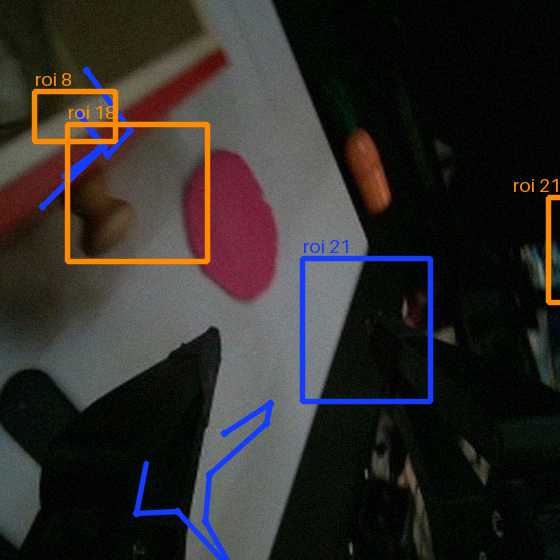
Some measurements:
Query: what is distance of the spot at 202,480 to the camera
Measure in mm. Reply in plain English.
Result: The distance between the lens and the spot at 202,480 is 192 mm.
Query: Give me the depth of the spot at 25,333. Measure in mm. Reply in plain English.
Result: From where the picture was taken, the spot at 25,333 is about 139 mm away.
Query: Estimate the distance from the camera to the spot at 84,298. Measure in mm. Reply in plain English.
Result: In camera coordinates, the spot at 84,298 has a depth of 157 mm.
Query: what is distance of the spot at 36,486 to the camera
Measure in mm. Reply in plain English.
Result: The camera is separated from the spot at 36,486 by 136 mm.
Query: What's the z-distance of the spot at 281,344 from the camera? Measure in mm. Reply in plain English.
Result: The spot at 281,344 lies at roughly 253 mm from the camera.
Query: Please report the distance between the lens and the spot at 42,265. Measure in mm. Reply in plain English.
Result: The z-distance from the camera to the spot at 42,265 is 146 mm.
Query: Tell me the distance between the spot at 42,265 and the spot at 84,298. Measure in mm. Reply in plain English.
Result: The actual distance between the spot at 42,265 and the spot at 84,298 is close to 20 mm.
